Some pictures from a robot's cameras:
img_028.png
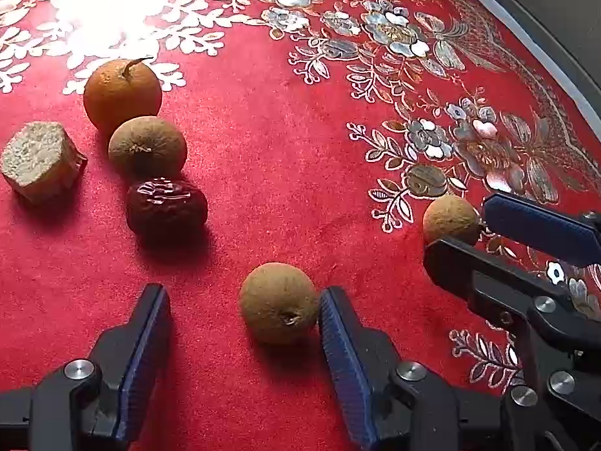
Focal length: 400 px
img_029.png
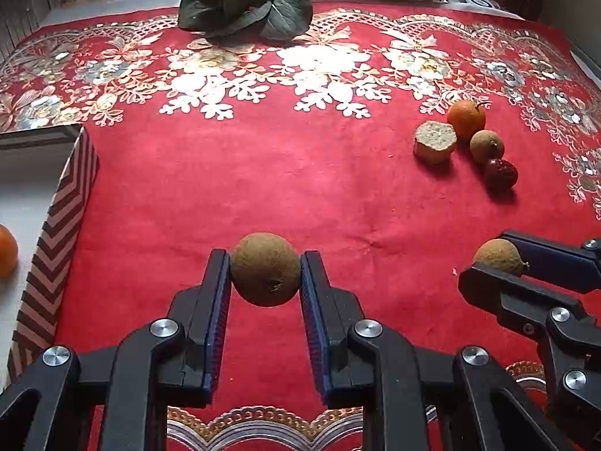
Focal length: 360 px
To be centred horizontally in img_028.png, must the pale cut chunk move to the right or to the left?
right
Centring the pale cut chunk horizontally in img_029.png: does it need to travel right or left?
left
